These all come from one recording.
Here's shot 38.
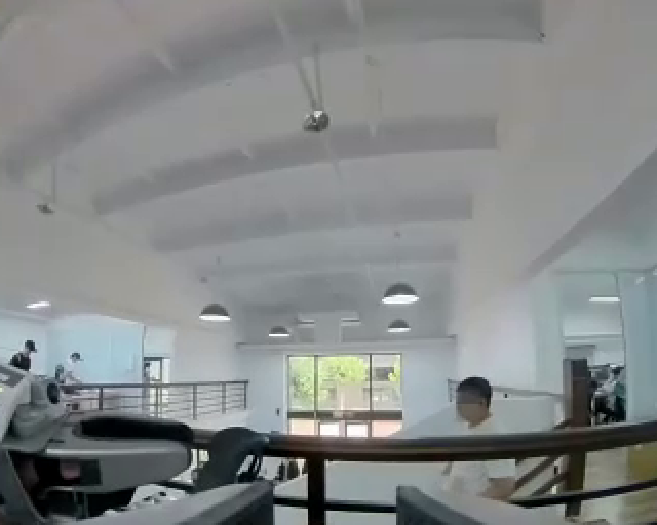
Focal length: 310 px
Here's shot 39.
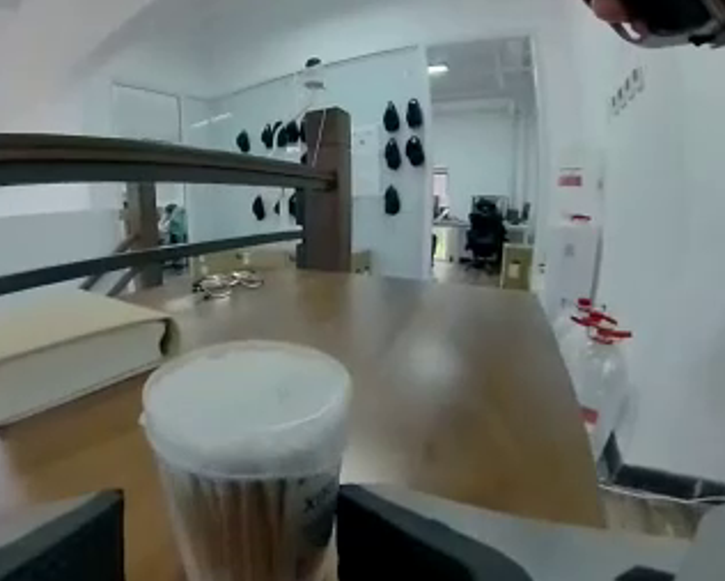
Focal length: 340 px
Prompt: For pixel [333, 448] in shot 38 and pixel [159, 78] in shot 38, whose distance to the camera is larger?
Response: pixel [159, 78] in shot 38

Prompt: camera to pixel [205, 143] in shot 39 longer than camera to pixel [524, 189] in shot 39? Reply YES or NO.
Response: NO

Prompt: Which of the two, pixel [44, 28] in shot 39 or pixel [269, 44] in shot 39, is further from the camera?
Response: pixel [269, 44] in shot 39

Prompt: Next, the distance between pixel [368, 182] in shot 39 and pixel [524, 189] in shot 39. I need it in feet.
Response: 12.7 ft

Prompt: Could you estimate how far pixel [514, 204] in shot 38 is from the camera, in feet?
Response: 9.5 ft

